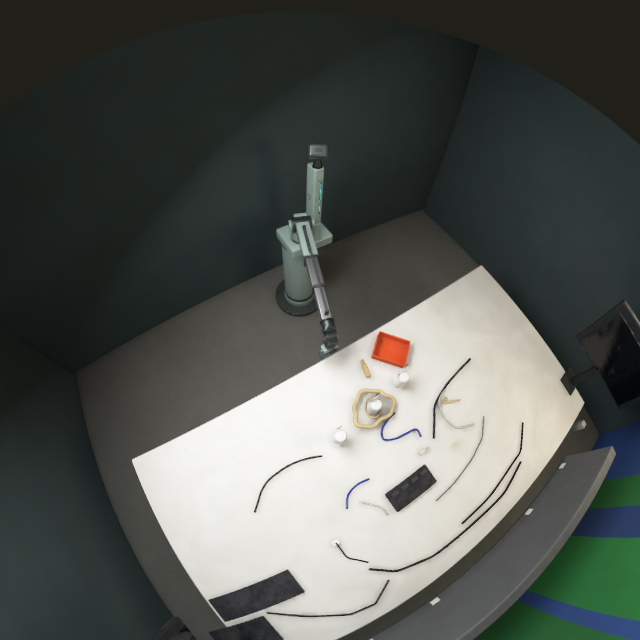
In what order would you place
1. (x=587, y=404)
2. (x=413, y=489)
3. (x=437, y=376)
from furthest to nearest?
(x=587, y=404)
(x=437, y=376)
(x=413, y=489)

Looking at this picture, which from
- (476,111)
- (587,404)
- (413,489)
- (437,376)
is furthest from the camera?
(587,404)

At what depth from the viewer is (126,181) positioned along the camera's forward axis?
1.365 metres

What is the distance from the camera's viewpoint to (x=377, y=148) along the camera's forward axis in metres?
2.315

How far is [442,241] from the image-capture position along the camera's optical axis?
3.356m

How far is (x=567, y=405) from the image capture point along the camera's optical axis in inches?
64.06

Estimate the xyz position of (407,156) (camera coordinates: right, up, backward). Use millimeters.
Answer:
(932, 1741, -2597)

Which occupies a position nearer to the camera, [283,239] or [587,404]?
[283,239]

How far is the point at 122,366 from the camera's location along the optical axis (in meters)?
2.360

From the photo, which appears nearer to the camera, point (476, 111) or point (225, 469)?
point (225, 469)

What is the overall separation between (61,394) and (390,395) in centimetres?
287.5

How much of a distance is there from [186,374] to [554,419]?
314.1 centimetres

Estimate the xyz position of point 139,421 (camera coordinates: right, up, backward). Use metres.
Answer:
(-1.646, -0.925, -2.127)

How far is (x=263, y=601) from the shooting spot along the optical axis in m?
1.011

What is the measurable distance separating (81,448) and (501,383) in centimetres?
353.6

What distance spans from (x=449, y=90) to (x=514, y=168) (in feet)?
3.365

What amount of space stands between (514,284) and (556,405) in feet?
5.480

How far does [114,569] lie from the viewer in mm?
1160

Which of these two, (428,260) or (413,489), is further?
(428,260)

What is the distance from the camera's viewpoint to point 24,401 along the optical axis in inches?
50.52

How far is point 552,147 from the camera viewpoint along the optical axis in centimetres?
162.9

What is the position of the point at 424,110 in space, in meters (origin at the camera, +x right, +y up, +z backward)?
(1.018, 2.041, -2.125)

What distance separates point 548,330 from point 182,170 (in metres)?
3.880
